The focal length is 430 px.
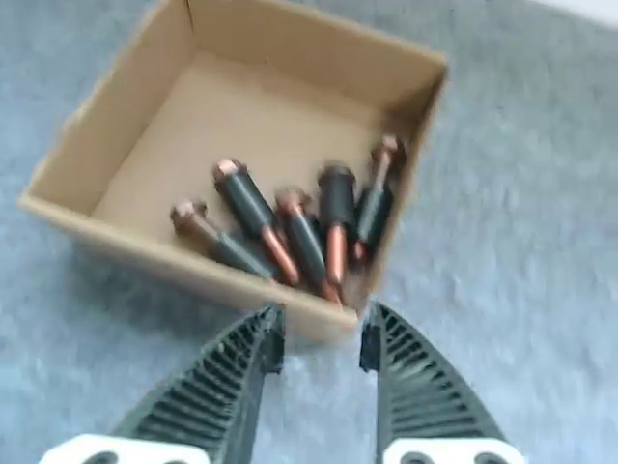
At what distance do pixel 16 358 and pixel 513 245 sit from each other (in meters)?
0.257

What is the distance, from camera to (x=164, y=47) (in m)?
0.244

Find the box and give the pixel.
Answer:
[117,227]

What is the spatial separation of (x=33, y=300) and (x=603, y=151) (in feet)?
1.089

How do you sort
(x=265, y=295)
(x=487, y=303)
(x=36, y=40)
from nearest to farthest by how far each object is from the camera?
(x=265, y=295) → (x=487, y=303) → (x=36, y=40)

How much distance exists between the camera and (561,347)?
8.73 inches

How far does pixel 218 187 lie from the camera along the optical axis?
0.748 feet

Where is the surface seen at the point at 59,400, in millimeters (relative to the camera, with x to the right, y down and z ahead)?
(-118, 77, 198)

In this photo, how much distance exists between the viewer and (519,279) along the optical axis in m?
0.234

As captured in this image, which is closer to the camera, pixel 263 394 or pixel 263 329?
pixel 263 329

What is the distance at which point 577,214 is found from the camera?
0.252m

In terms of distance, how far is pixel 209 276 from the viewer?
0.178 m

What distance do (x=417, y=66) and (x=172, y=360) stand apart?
193mm

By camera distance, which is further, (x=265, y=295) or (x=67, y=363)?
(x=67, y=363)

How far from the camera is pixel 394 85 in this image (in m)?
0.247

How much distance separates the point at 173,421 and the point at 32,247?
0.190 m

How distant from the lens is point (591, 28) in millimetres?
313

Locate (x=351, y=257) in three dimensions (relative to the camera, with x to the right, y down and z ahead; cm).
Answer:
(1.6, 1.3, 22.6)
